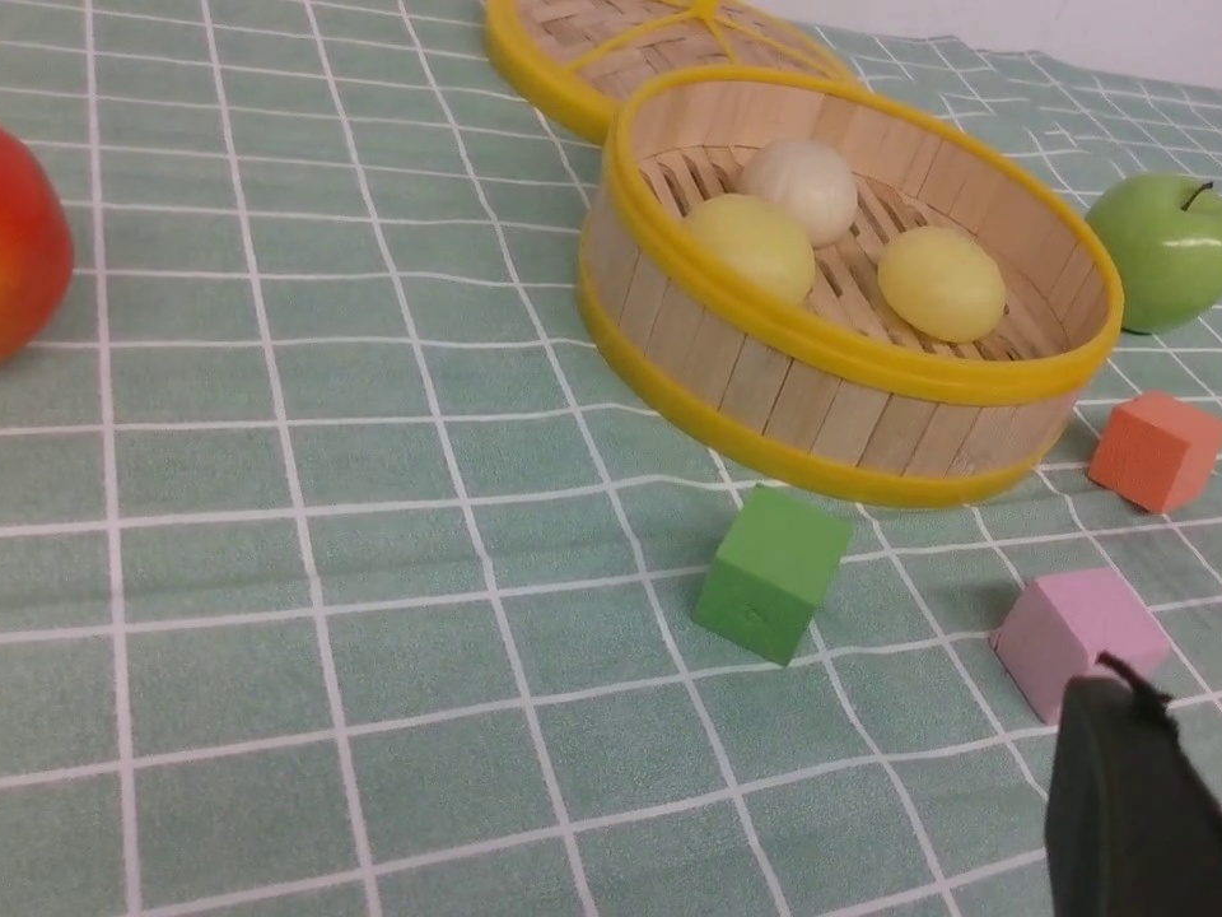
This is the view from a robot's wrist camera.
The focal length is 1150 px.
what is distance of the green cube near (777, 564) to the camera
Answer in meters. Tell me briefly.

Estimated at 0.335 metres.

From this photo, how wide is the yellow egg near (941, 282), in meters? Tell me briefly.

Probably around 0.055 metres.

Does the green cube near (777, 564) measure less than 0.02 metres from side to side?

No

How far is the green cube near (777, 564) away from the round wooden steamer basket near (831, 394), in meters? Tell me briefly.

I get 0.080 metres.

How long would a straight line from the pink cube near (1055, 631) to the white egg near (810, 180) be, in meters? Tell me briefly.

Best guess: 0.213 metres.

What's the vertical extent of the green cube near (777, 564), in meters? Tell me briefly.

It's 0.035 metres tall.

